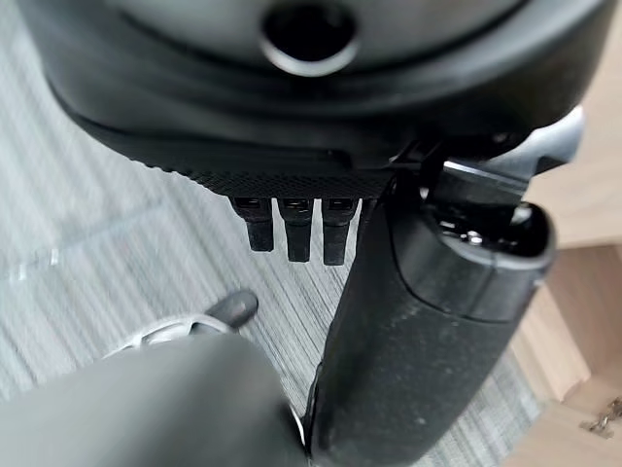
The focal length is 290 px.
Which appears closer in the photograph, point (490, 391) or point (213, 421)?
point (213, 421)

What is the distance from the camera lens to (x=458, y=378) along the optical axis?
66mm

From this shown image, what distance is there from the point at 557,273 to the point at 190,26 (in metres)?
0.80

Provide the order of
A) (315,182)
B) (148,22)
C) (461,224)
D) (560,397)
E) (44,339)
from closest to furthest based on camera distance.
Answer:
(148,22) < (461,224) < (315,182) < (44,339) < (560,397)

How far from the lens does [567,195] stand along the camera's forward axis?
15.98 inches

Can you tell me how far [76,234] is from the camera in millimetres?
524

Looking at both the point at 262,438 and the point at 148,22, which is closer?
the point at 148,22

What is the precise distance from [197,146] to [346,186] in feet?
0.14

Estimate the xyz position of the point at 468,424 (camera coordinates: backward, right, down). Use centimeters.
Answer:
(-66.5, 32.4, 40.4)

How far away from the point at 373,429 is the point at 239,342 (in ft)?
0.19

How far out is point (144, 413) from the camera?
0.09 metres

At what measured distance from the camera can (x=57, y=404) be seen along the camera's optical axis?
86 millimetres

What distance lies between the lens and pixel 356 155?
0.06 meters

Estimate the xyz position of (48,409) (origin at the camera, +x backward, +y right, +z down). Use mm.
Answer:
(-86, -81, 48)

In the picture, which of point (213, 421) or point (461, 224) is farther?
point (213, 421)

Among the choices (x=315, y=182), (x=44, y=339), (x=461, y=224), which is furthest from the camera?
(x=44, y=339)

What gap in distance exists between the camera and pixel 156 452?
3.13 inches

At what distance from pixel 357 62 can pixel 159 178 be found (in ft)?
2.00

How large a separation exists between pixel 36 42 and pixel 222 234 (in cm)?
55.0

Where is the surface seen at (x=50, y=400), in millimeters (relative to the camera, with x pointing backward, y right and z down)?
(-88, -83, 47)

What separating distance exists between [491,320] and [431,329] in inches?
0.45

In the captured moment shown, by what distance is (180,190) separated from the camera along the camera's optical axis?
56.3cm

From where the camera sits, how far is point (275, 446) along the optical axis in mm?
95
